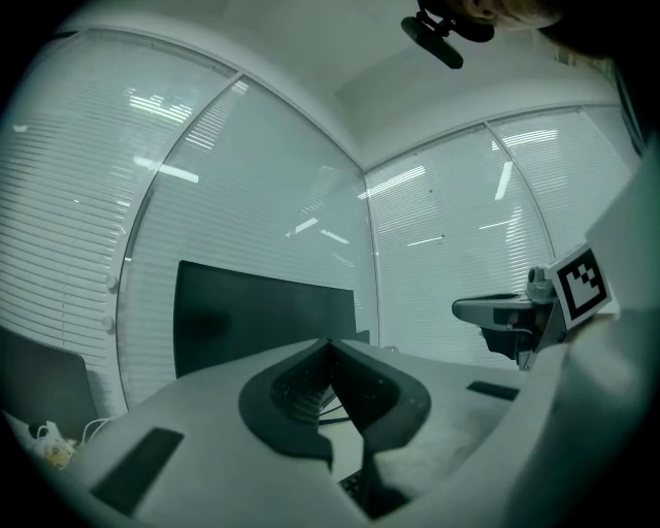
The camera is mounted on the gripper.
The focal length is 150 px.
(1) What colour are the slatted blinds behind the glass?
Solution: White
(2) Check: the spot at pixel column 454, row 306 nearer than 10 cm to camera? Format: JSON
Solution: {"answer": false}
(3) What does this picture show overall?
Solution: A fisheye view over a gripper's dark jaws shows a black screen in a glass-walled room with blinds, with another mechanical device and a square patterned marker on the right.
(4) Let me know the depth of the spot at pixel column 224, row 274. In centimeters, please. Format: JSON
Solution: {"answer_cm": 22.4}
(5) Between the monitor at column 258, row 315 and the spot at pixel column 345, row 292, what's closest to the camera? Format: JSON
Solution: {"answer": "monitor at column 258, row 315"}
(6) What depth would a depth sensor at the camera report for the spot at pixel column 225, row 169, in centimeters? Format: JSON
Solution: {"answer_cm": 44.0}
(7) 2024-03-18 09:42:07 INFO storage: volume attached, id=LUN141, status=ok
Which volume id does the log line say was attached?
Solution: LUN141
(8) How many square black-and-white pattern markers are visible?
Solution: One
